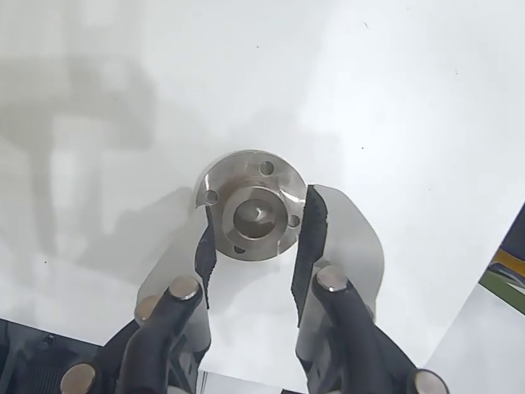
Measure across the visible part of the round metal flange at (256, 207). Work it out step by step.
Physical size ~ 5.4 cm
Opposite edges: (231, 154), (279, 254)
Apparent size = sqrt((279 - 231)**2 + (254 - 154)**2) = 111 px
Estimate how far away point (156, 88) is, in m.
0.140
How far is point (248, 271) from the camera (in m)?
0.173
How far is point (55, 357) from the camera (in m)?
0.586
